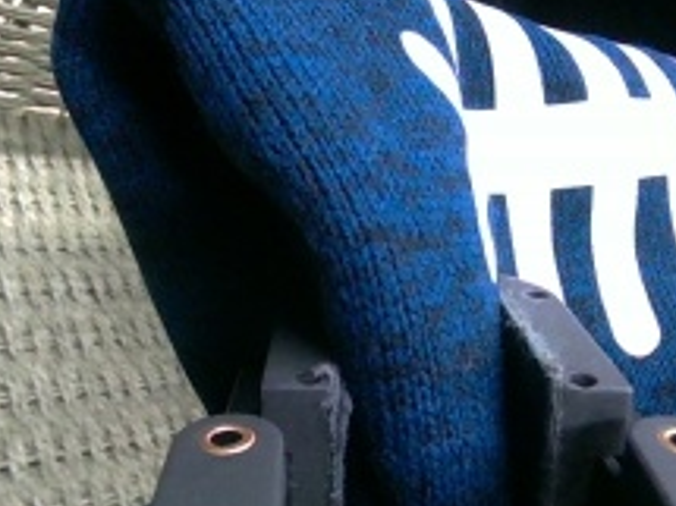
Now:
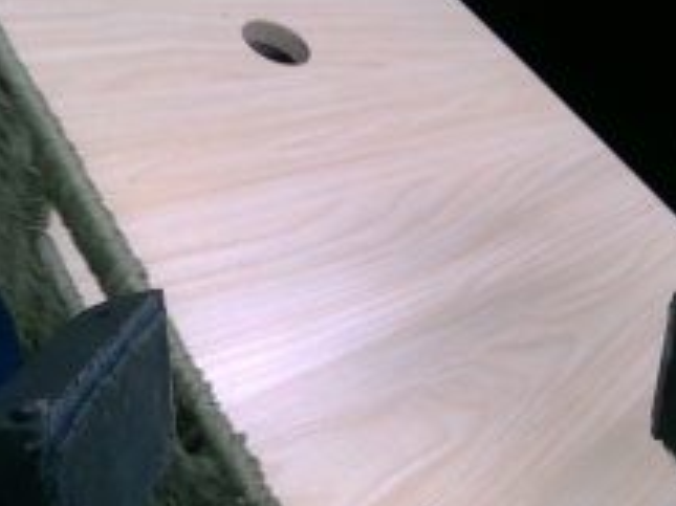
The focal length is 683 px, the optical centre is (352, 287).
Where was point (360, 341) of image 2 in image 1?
hidden
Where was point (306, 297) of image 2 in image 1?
hidden
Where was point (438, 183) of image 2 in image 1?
hidden
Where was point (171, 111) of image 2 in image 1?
hidden
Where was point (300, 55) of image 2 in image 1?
hidden
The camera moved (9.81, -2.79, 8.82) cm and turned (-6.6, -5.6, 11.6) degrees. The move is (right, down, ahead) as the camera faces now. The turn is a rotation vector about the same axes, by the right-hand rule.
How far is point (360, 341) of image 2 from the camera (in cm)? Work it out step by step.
In image 1: hidden, so can't triangulate
Depth by eye ≈ 33.6 cm
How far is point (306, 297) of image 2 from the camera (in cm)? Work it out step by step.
In image 1: hidden, so can't triangulate
Depth by eye ≈ 34.1 cm
